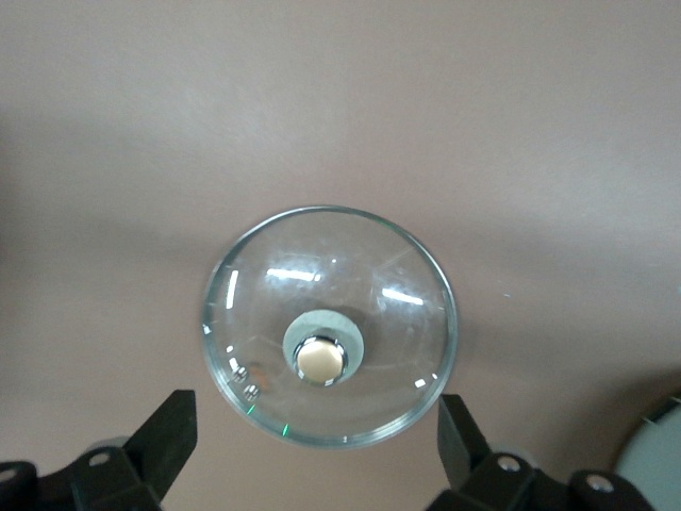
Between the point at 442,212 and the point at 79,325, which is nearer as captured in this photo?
the point at 442,212

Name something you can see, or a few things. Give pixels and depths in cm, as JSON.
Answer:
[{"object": "brass-coloured knob", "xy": [324, 359], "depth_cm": 33.8}, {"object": "lid", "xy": [330, 319], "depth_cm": 35.4}]

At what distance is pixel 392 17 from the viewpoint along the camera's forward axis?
33.7 cm

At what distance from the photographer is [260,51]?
1.144 feet

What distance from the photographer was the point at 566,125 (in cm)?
34.6

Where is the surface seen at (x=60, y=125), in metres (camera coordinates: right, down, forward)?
(-0.258, -0.123, 0.372)

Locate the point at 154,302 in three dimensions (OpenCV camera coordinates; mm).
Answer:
(-185, 42, 401)

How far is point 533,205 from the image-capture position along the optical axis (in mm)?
361

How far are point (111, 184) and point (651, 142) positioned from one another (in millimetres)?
478

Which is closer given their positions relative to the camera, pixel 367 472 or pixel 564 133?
pixel 564 133

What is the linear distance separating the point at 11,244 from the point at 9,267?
0.024m

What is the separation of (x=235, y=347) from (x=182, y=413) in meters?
0.272

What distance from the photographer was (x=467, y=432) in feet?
0.399

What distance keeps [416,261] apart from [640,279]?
202 millimetres

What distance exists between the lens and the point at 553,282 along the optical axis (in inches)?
14.71

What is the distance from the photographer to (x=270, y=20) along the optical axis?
0.343 meters

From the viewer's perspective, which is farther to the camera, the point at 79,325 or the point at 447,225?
the point at 79,325

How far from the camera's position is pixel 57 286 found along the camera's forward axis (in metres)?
0.404
